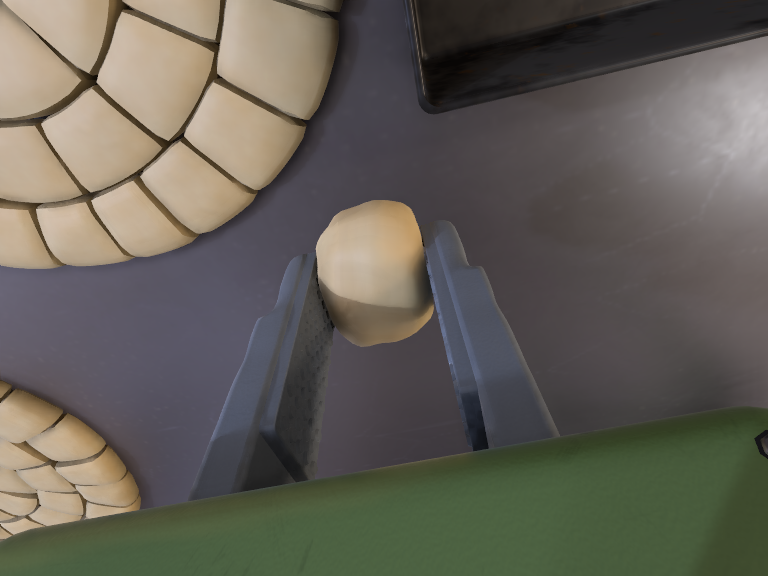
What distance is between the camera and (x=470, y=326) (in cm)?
8.1

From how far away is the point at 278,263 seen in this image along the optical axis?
25.9 cm

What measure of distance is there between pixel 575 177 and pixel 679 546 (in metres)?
0.231

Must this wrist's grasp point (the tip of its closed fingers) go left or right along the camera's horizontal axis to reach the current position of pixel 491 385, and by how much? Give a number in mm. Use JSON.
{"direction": "right", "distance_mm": 22}

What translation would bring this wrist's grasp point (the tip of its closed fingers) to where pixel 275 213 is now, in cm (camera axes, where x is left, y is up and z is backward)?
(6.4, 3.1, -9.4)

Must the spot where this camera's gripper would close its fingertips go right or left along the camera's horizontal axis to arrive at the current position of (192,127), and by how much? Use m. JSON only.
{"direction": "left", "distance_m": 0.093}

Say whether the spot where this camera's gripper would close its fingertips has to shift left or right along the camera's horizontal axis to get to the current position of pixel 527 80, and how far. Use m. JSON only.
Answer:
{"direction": "right", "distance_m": 0.052}

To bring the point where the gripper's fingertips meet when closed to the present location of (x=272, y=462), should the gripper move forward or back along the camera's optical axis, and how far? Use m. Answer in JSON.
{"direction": "back", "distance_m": 0.069}

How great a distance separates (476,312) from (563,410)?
32.0cm

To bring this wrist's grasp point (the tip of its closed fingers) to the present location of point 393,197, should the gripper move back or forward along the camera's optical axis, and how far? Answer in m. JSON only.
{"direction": "forward", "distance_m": 0.089}

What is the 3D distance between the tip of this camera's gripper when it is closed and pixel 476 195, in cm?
11.4

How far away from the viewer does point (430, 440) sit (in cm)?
37.3

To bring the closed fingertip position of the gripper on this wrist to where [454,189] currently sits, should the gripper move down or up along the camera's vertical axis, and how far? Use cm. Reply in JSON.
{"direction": "up", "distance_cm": 4.4}

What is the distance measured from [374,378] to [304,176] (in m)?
0.175

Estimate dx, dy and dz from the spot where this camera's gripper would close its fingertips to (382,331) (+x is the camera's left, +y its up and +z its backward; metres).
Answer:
(-0.003, -0.029, 0.025)

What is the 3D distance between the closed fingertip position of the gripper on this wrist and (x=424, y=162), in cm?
10.0

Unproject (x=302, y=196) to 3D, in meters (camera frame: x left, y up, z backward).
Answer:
(0.049, 0.055, -0.233)

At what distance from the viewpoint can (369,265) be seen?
0.107 meters

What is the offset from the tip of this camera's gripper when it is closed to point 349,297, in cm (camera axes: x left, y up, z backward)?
(0.7, -1.8, 3.3)

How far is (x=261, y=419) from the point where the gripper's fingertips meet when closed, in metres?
0.083
